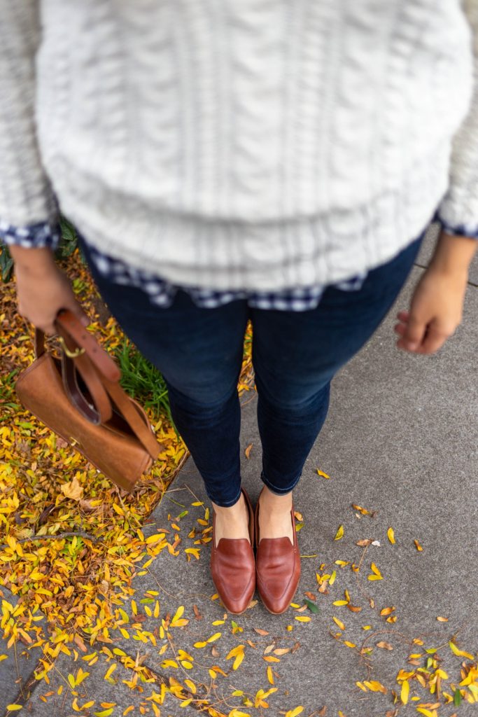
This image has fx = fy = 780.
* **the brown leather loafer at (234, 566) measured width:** 7.6 cm
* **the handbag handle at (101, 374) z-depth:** 93.3 cm
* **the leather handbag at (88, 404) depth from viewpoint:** 106.0 cm
